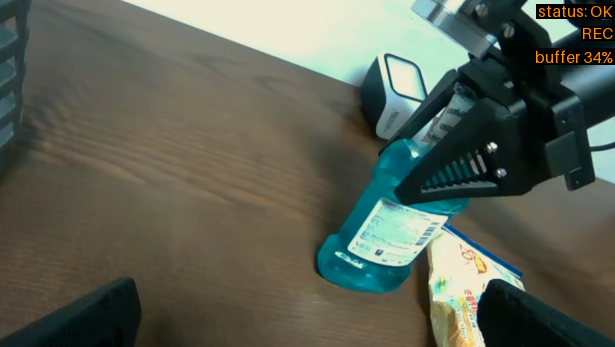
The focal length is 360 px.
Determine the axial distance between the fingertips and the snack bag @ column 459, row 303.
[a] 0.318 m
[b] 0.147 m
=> b
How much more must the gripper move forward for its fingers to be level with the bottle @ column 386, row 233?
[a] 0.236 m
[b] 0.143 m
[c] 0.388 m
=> b
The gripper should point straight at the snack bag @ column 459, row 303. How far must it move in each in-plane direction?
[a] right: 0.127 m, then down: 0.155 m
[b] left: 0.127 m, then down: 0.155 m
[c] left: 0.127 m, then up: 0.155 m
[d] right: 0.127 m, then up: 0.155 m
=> a
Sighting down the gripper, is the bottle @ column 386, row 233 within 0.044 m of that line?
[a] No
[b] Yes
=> a
